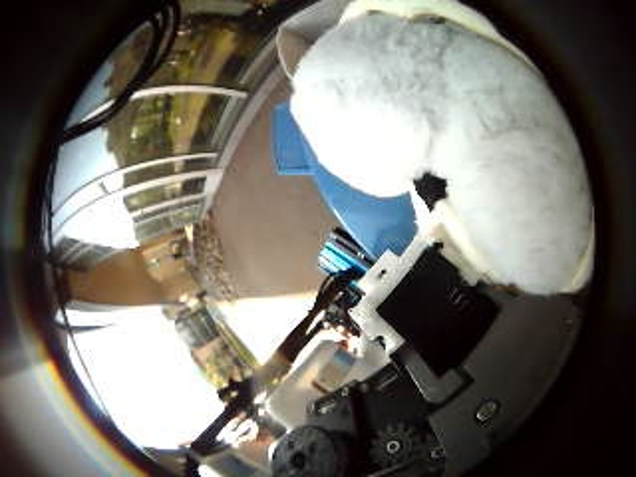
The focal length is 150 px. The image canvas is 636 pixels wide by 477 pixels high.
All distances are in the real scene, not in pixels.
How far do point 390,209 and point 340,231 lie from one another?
19.5 centimetres

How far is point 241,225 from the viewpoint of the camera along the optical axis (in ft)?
7.934

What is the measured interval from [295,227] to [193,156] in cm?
180.5

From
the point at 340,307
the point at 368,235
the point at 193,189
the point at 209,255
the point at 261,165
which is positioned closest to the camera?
the point at 368,235

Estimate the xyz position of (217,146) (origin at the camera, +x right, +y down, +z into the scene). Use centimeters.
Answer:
(-143.2, -127.1, 172.2)

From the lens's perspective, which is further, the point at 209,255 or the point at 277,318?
the point at 209,255

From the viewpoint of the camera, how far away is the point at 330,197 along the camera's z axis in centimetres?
40.6

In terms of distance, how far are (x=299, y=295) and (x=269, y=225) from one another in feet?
3.341

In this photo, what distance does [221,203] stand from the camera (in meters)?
2.752

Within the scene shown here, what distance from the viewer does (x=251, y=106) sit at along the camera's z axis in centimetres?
128.4

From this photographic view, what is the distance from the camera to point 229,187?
2.340 metres

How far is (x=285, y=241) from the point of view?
5.929 ft

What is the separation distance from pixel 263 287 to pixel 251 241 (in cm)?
90.6

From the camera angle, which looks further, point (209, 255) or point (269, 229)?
point (209, 255)

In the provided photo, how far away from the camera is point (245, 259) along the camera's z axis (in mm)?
2749

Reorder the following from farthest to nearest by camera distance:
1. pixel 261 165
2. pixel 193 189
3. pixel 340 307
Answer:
pixel 193 189 → pixel 261 165 → pixel 340 307

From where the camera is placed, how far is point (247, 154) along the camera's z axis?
176.4cm

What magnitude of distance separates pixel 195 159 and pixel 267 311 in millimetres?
3160

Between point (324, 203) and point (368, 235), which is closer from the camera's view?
point (368, 235)

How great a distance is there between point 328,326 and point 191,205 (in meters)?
3.792

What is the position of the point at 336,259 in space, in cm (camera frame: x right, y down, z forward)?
(6.7, 8.6, 51.5)

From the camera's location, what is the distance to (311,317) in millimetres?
246

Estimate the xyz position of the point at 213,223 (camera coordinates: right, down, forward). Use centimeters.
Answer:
(-269.4, -28.1, 345.3)
